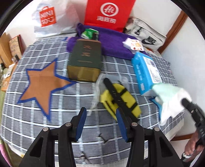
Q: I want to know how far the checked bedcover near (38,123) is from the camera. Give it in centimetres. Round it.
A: 13 centimeters
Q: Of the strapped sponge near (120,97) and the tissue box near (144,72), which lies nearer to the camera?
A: the strapped sponge
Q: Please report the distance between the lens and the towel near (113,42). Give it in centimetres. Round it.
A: 33 centimeters
